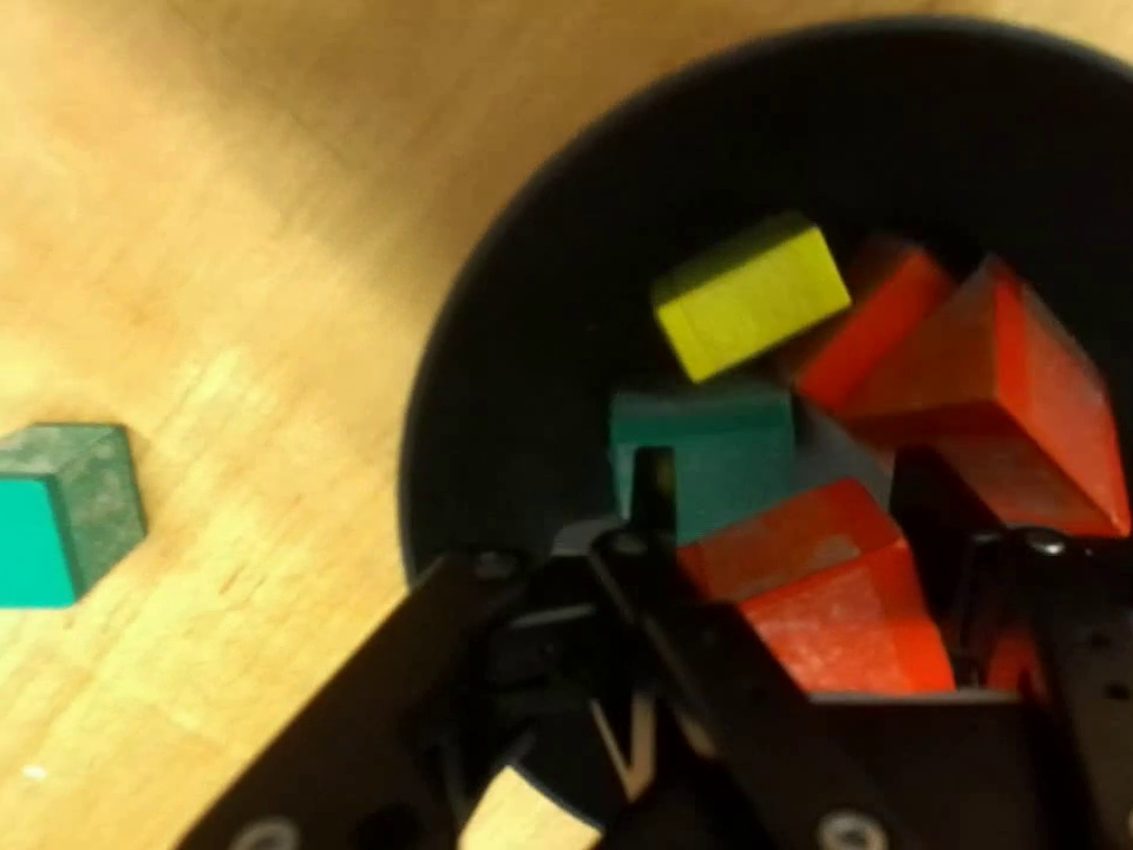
Along the image's vertical axis, the yellow block at [757, 291] is displaced from the green cube at [38, 497] in this direction: up.
The answer for where the green cube at [38, 497] is vertically in the image relative to the thin red block at [898, 279] is down.
The move from the big red block at [987, 391] to the yellow block at [757, 291] in camera left/right, up/down and forward/back is 3.7 centimeters left, 2.1 centimeters up and 2.3 centimeters forward.
Since the green cube at [38, 497] won't move, the thin red block at [898, 279] must go to the left in the image to meet it.
